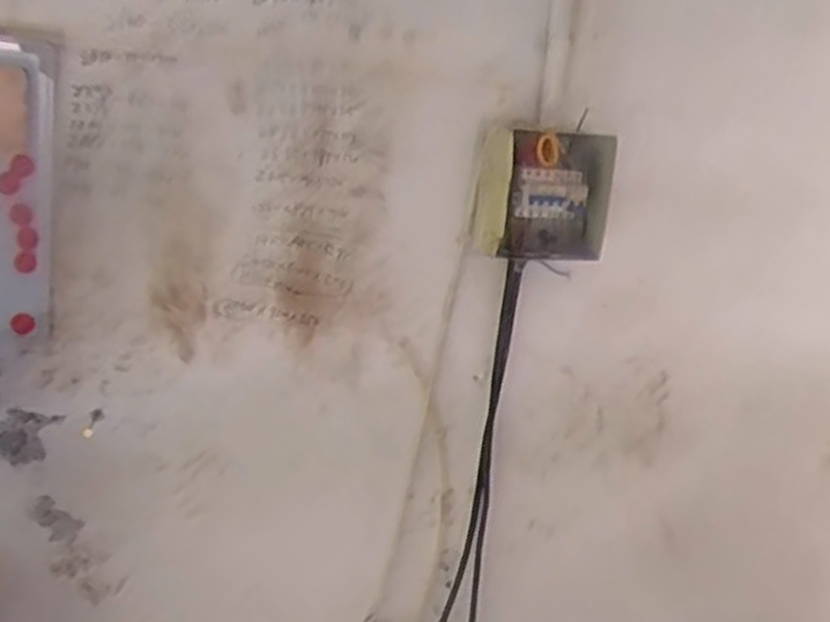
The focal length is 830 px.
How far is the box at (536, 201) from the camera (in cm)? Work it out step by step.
Opposite edges: (476, 193), (610, 193)
Real size ~ 21.6 cm
Apparent size = 610 - 476 = 134 px
Depth = focal length * real size / apparent size = 830 * 21.6 / 134 = 133.8 cm
